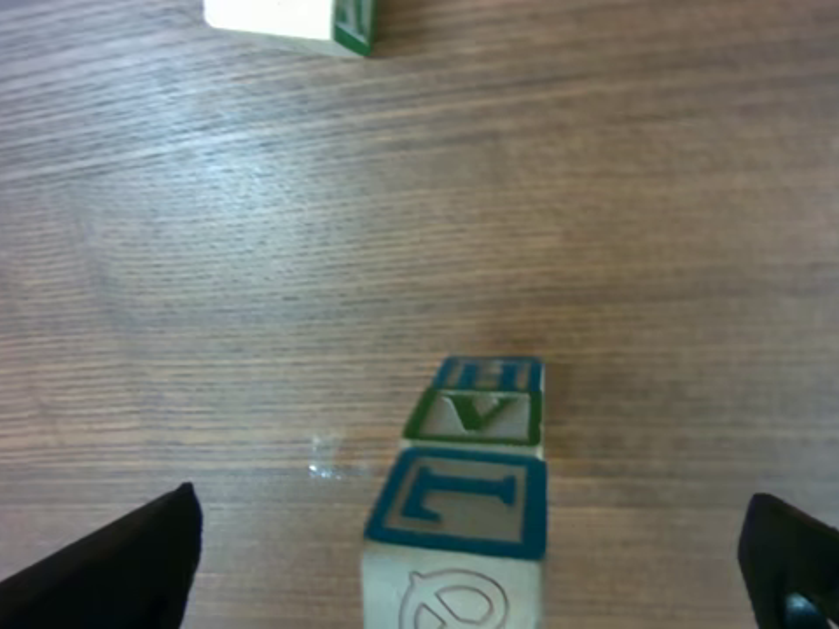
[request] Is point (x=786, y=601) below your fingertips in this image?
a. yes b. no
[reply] a
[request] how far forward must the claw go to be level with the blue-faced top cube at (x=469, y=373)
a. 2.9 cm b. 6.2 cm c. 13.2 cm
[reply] b
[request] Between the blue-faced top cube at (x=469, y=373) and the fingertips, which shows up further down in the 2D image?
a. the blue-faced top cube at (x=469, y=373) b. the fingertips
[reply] b
